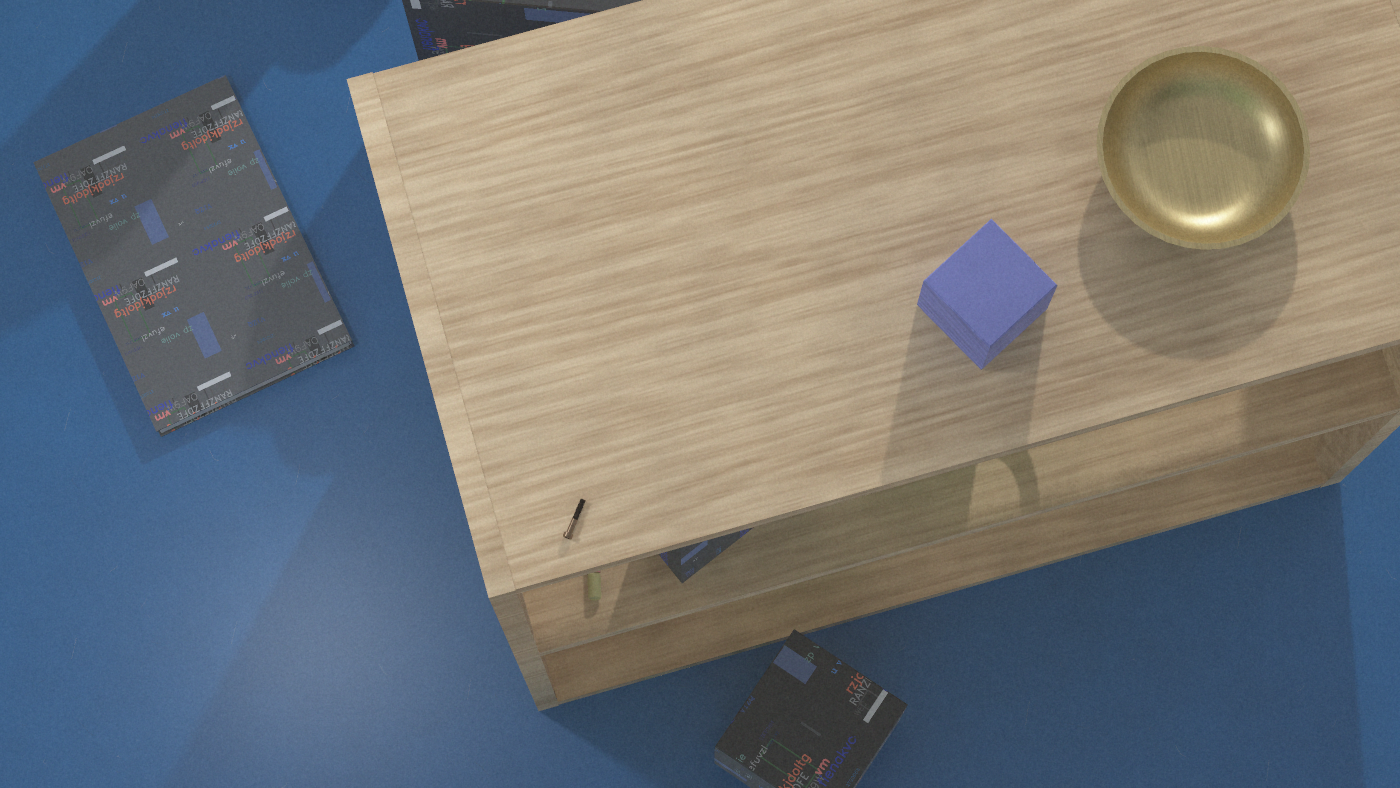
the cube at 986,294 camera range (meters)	1.38
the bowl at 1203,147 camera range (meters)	1.44
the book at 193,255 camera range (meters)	1.87
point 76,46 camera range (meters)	1.92
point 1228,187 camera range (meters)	1.44
